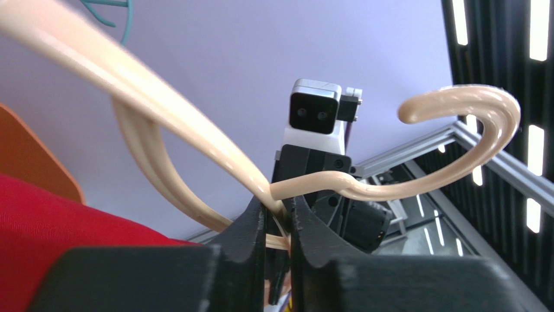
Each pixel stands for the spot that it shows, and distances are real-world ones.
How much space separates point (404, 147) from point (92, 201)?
77.6 cm

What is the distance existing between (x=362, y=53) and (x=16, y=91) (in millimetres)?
676

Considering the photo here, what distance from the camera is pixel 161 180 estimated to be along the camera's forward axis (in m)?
0.095

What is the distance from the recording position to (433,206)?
14.465ft

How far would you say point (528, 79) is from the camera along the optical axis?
6.381 ft

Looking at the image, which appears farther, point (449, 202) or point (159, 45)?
point (449, 202)

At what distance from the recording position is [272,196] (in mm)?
125

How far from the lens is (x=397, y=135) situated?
668mm

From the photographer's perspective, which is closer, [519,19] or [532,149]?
[519,19]

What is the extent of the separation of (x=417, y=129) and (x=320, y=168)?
52.7 cm

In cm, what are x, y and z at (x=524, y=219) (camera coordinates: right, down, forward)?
(241.6, 59.6, 275.7)

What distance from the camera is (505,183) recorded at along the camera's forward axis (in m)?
2.806

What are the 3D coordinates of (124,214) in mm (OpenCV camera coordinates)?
(-402, 143, 716)

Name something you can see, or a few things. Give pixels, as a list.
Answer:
- beige stem (278, 214)

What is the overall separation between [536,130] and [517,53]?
587 millimetres

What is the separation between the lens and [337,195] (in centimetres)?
21.7

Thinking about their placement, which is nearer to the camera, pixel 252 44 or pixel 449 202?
pixel 252 44

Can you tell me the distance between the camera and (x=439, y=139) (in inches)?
26.21
